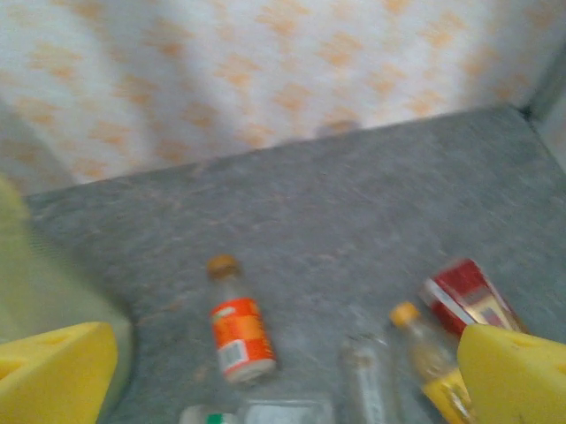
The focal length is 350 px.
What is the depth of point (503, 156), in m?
0.537
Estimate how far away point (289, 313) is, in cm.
45.0
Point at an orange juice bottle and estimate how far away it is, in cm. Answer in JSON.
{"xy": [246, 358], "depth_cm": 36.8}
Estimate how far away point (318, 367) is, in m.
0.412
